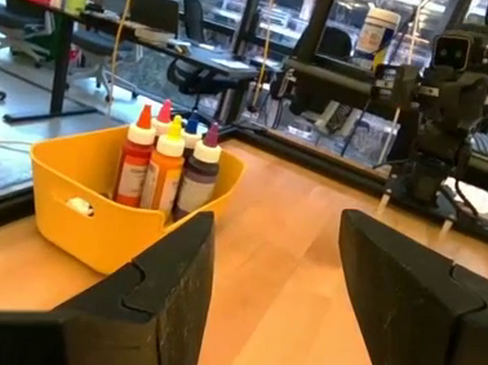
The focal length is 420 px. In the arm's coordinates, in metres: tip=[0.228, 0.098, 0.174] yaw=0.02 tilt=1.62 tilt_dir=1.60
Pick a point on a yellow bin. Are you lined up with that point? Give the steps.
Yellow bin: pixel (103, 237)
Where the gripper would land, going straight down: below the picture
Gap right in the picture ≈ -0.085 m
Gap up in the picture ≈ 0.203 m
Picture right, in the arm's axes = (cos(yaw), sin(yaw)) = (cos(0.02), sin(0.02)) = (1.000, 0.020)
Picture up, in the arm's axes = (-sin(yaw), cos(yaw)) = (-0.020, 1.000)
Move = gap right × picture right + gap up × picture up = -0.085 × (1.000, 0.020) + 0.203 × (-0.020, 1.000) = (-0.089, 0.201) m
Target = tip + move = (0.228, 0.098) + (-0.089, 0.201) = (0.139, 0.299) m
Distance to move = √((-0.089)² + 0.201²) = 0.220 m
Lined up (within 0.02 m)? 0.220 ≥ 0.02, so no
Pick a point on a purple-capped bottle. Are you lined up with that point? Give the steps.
Purple-capped bottle: pixel (204, 160)
Where the gripper would land, going straight down: below the picture
Gap right in the picture ≈ -0.025 m
Gap up in the picture ≈ 0.318 m
Picture right, in the arm's axes = (cos(yaw), sin(yaw)) = (cos(0.02), sin(0.02)) = (1.000, 0.020)
Picture up, in the arm's axes = (-sin(yaw), cos(yaw)) = (-0.020, 1.000)
Move = gap right × picture right + gap up × picture up = -0.025 × (1.000, 0.020) + 0.318 × (-0.020, 1.000) = (-0.031, 0.318) m
Target = tip + move = (0.228, 0.098) + (-0.031, 0.318) = (0.197, 0.416) m
Distance to move = √((-0.031)² + 0.318²) = 0.320 m
Lined up (within 0.02 m)? 0.320 ≥ 0.02, so no
